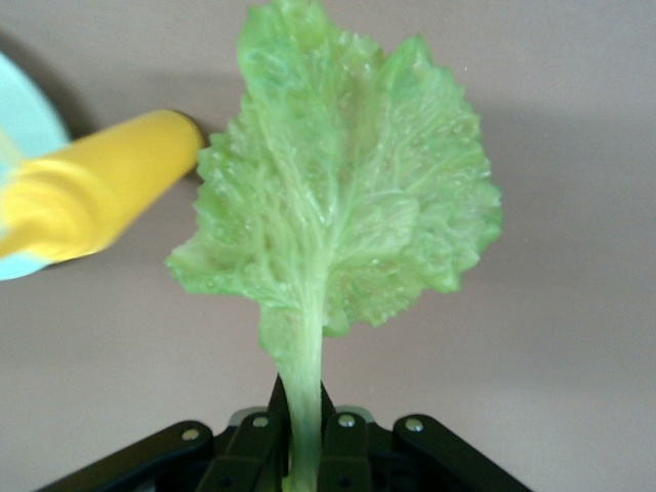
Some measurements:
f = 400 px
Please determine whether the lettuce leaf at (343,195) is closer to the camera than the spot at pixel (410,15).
yes
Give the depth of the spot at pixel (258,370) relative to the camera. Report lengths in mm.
Close to 400 mm.
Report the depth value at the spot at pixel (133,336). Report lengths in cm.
Roughly 38.3 cm.
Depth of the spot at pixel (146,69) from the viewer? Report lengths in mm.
Depth: 274 mm.
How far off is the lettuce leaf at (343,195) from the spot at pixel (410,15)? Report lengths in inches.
roughly 7.4 in
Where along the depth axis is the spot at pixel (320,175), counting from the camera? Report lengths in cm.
Looks like 13.3 cm.
